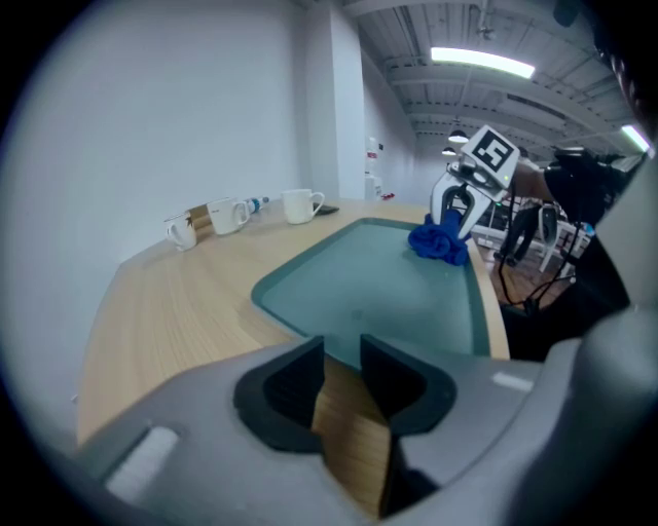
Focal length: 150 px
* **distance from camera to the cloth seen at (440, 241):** 19.9 cm
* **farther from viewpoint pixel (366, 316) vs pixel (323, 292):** Pixel (323, 292)
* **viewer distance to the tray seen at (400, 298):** 16.3 cm
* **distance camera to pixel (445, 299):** 15.3 cm
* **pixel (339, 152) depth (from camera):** 97.9 cm
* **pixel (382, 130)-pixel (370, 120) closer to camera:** Pixel (370, 120)
